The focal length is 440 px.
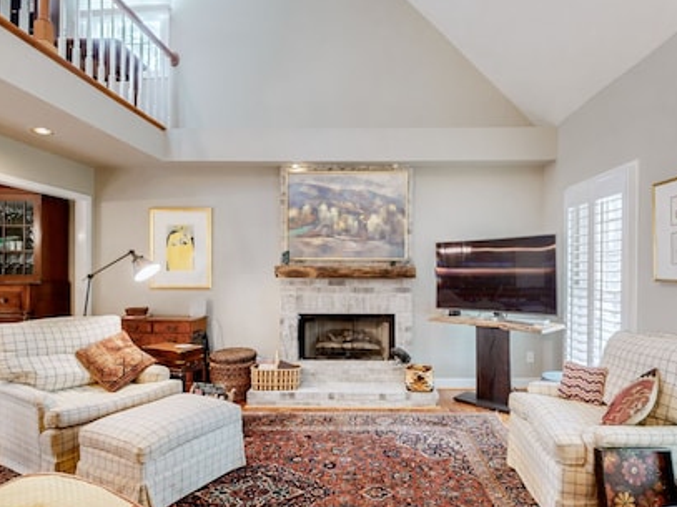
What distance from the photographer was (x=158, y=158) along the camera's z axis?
4.55 metres

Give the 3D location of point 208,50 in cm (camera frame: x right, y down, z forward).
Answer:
(-138, -218, 491)

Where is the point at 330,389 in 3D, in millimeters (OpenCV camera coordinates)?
(-67, 1346, 4254)

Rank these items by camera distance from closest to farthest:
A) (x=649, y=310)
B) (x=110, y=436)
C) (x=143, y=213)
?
1. (x=110, y=436)
2. (x=649, y=310)
3. (x=143, y=213)

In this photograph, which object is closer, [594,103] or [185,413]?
[185,413]

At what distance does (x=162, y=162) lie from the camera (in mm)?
4648

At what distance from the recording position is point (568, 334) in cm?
382

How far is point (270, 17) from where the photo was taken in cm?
480

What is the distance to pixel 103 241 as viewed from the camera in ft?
16.7

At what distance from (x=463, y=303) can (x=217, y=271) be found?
2.68 m

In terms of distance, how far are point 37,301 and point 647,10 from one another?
18.2 feet

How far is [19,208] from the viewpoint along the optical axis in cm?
470

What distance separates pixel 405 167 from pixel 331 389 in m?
2.41

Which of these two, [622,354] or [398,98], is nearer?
[622,354]

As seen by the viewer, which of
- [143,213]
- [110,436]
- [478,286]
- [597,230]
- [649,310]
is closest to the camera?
[110,436]

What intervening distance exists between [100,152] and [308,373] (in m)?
2.95

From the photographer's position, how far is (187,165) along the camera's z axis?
485cm

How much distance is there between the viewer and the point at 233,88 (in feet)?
15.9

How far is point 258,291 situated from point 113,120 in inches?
83.3

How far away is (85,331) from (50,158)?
2.01 metres

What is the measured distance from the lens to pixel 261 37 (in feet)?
15.8

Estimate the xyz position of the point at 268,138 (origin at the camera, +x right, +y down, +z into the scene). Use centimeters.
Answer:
(-69, -115, 453)

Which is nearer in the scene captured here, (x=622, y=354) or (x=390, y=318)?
(x=622, y=354)
